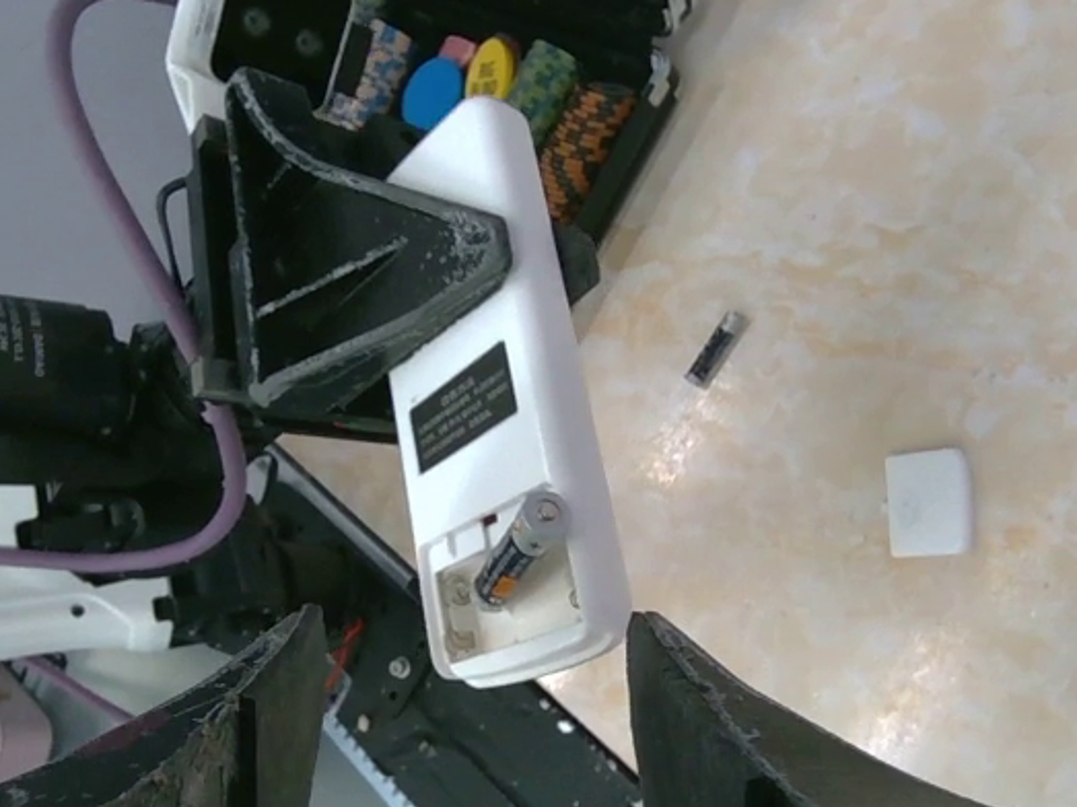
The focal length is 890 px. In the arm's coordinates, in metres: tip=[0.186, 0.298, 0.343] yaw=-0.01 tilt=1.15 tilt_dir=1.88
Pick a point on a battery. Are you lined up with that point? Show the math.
Battery: pixel (538, 530)
Spot straight below the gripper: (571, 628)
Error right in the picture ≈ -0.001 m
Error up in the picture ≈ 0.019 m
Picture right, in the arm's axes = (cos(yaw), sin(yaw)) = (cos(-0.01), sin(-0.01)) = (1.000, -0.010)
Picture up, in the arm's axes = (-sin(yaw), cos(yaw)) = (0.010, 1.000)
Move = error right × picture right + error up × picture up = -0.001 × (1.000, -0.010) + 0.019 × (0.010, 1.000) = (-0.001, 0.019) m
Target = tip + move = (0.186, 0.298) + (-0.001, 0.019) = (0.185, 0.317) m
Distance to move = √((-0.001)² + 0.019²) = 0.019 m
Lined up (within 0.02 m)? 0.019 < 0.02, so yes
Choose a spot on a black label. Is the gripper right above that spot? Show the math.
Black label: pixel (470, 402)
Spot straight below the gripper: (571, 628)
Error right in the picture ≈ -0.025 m
Error up in the picture ≈ 0.051 m
Picture right, in the arm's axes = (cos(yaw), sin(yaw)) = (cos(-0.01), sin(-0.01)) = (1.000, -0.010)
Picture up, in the arm's axes = (-sin(yaw), cos(yaw)) = (0.010, 1.000)
Move = error right × picture right + error up × picture up = -0.025 × (1.000, -0.010) + 0.051 × (0.010, 1.000) = (-0.024, 0.051) m
Target = tip + move = (0.186, 0.298) + (-0.024, 0.051) = (0.162, 0.349) m
Distance to move = √((-0.024)² + 0.051²) = 0.056 m
Lined up (within 0.02 m)? 0.056 ≥ 0.02, so no
